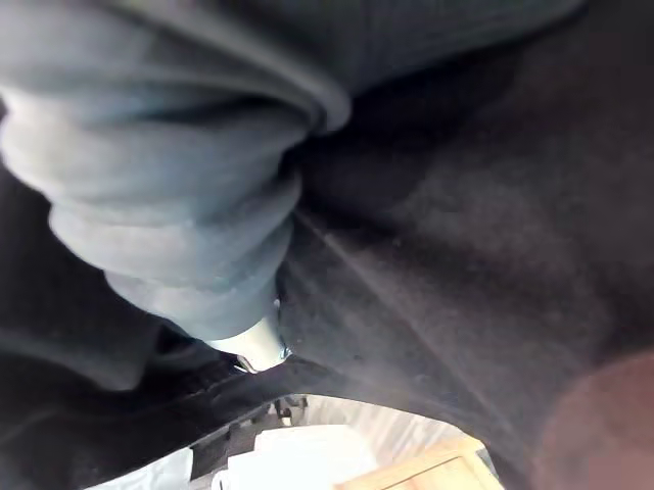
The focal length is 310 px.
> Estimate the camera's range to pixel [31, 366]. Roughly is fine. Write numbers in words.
Eight centimetres.
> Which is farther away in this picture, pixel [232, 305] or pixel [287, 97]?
Pixel [232, 305].
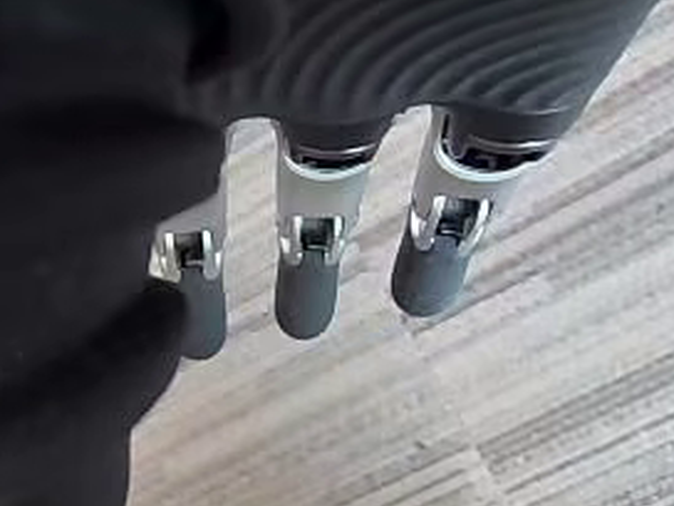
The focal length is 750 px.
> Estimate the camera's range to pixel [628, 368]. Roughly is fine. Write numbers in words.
Forty-nine centimetres.
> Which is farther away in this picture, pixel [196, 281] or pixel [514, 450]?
Pixel [514, 450].
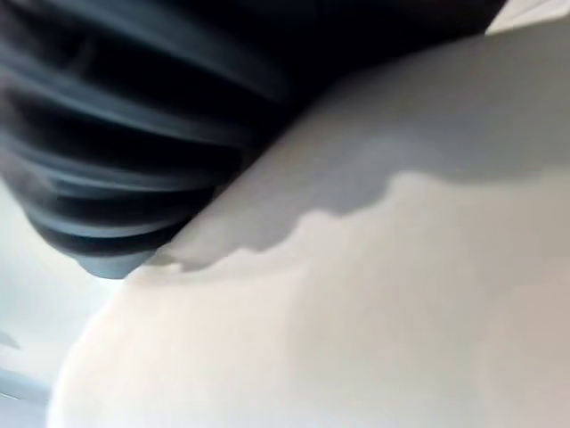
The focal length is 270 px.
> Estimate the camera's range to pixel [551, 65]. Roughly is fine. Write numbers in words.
Five centimetres.
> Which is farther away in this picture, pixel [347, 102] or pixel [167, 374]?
Pixel [347, 102].
